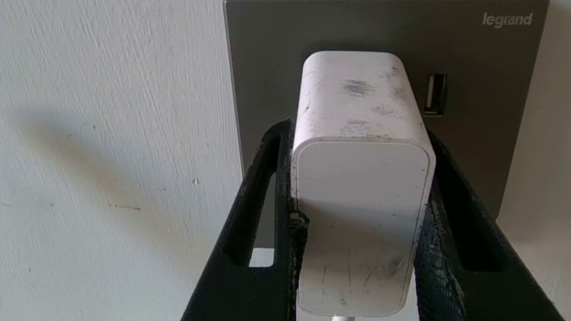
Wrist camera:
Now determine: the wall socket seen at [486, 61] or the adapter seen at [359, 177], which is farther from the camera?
The wall socket
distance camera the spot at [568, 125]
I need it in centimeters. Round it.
About 13 centimeters
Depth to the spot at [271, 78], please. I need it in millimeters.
About 121 millimeters
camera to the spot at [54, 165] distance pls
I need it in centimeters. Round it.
About 15 centimeters
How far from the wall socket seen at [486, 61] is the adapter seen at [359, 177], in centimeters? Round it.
About 5 centimeters
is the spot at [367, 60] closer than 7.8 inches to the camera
Yes
